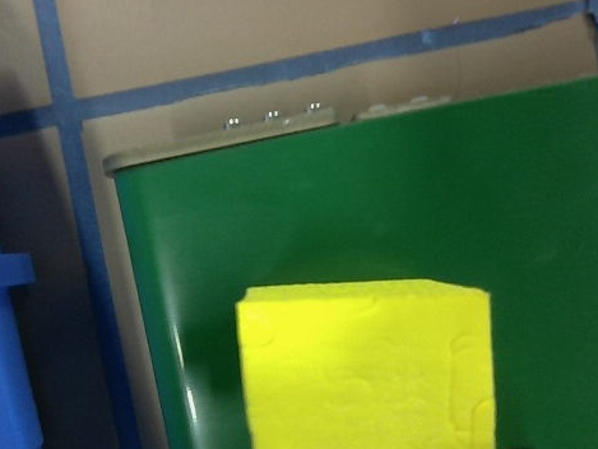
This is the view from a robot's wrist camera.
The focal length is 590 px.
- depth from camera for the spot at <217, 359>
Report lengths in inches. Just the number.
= 7.6
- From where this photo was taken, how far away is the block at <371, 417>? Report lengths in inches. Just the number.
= 5.7
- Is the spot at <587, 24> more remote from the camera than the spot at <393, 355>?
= yes
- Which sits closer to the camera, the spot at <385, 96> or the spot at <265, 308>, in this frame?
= spot at <265, 308>
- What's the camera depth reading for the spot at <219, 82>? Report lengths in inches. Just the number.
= 10.4
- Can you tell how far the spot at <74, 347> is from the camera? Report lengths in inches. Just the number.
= 10.2
